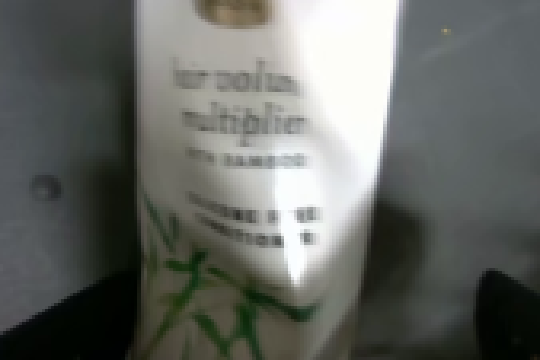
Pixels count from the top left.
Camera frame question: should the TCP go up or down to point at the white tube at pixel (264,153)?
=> up
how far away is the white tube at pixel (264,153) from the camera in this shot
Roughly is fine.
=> 3 inches
